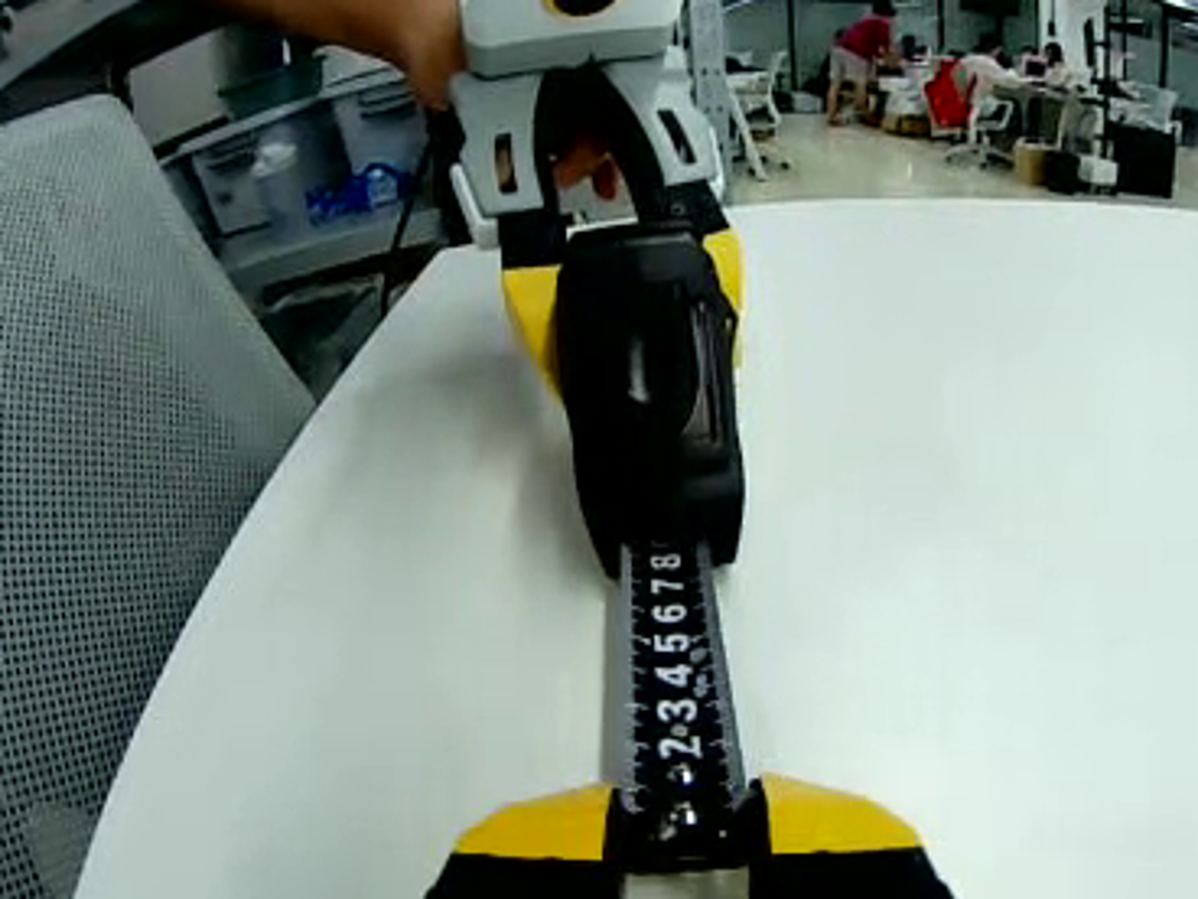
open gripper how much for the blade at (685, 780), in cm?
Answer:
2.2 cm, roughly.
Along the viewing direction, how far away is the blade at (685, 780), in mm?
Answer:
Roughly 116 mm from the viewpoint.
